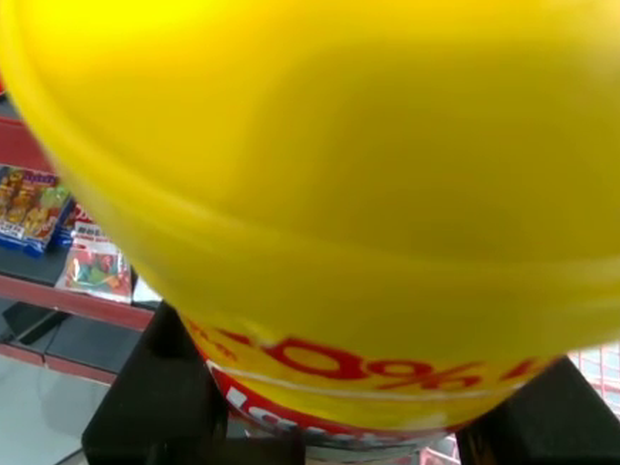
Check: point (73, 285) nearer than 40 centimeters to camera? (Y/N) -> N
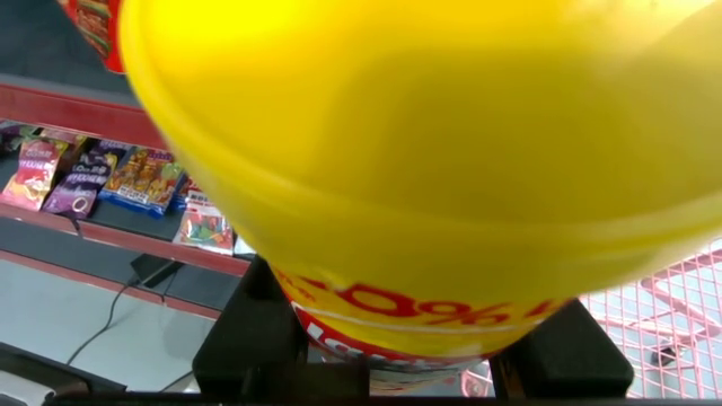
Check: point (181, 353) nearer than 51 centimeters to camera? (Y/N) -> N
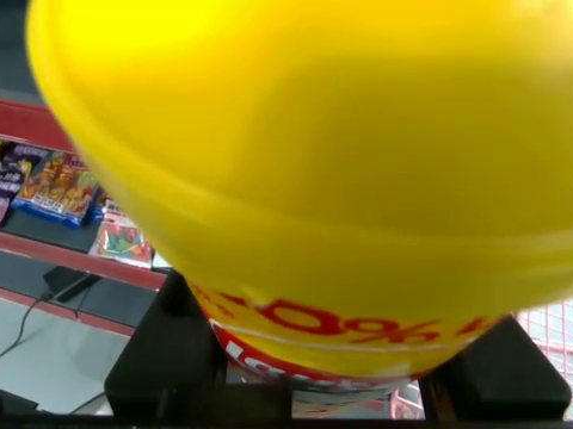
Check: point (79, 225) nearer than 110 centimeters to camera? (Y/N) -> Y
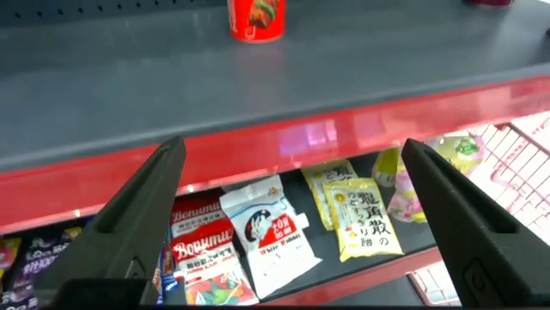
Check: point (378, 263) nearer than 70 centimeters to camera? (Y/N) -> Y
